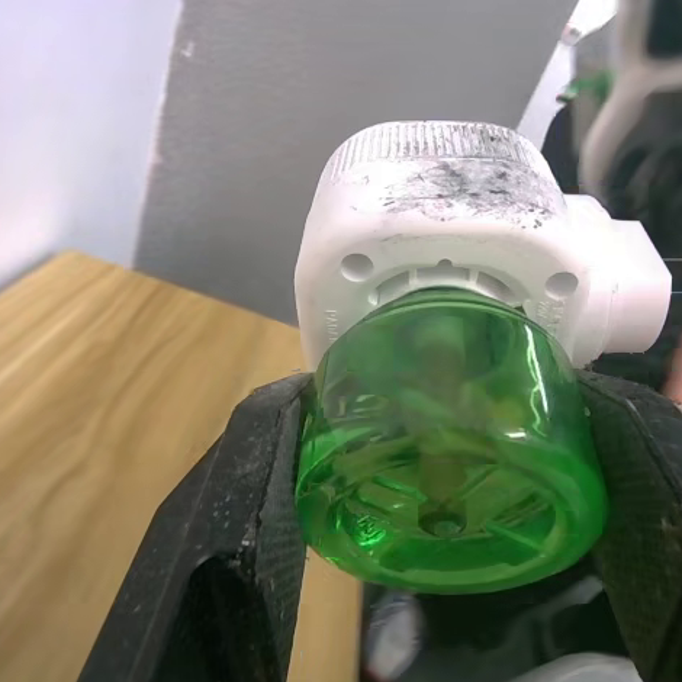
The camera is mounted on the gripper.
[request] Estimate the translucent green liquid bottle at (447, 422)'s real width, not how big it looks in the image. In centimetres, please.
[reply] roughly 4.1 centimetres
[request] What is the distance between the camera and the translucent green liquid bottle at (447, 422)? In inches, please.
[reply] I'd estimate 2.7 inches.
